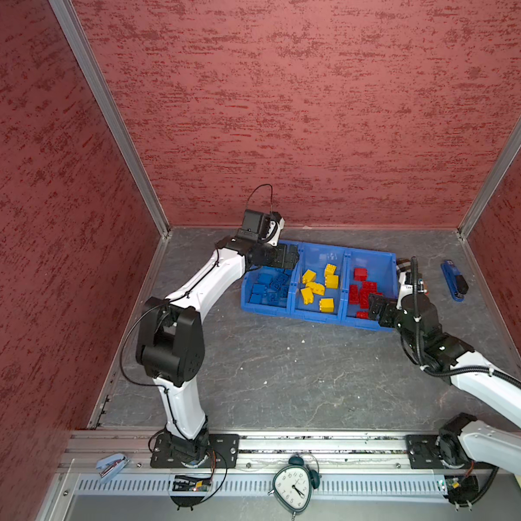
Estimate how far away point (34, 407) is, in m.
0.672
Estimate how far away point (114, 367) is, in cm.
94.7
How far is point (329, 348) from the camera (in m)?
0.932
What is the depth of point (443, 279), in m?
1.090
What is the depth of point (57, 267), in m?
0.727
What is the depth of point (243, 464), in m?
0.748
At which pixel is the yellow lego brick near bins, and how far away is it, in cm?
(330, 275), 106.7 cm
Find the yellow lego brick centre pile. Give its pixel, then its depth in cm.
(331, 281), 104.9 cm
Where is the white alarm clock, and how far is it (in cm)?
(296, 476), 69.3 cm
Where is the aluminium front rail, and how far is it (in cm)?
(98, 465), 72.4 cm
